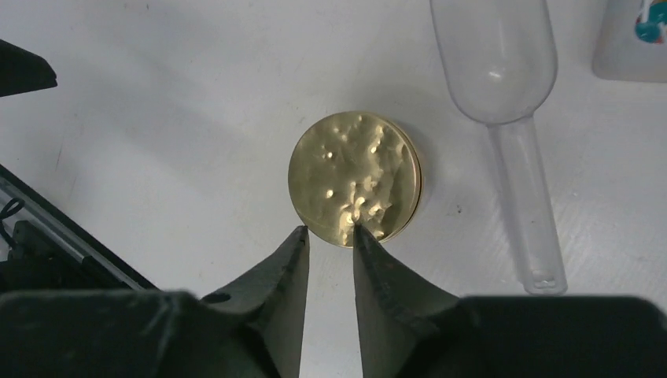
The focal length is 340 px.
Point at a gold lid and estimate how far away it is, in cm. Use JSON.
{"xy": [355, 171], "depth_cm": 20.6}
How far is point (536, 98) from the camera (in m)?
0.228
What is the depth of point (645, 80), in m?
0.200
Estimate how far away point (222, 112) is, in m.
0.326
